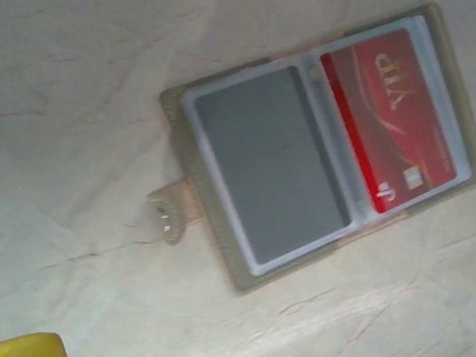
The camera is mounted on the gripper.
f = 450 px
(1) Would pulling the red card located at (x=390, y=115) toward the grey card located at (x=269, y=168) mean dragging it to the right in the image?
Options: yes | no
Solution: no
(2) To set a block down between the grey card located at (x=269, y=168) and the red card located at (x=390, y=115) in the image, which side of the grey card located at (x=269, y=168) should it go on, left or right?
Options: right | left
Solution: right
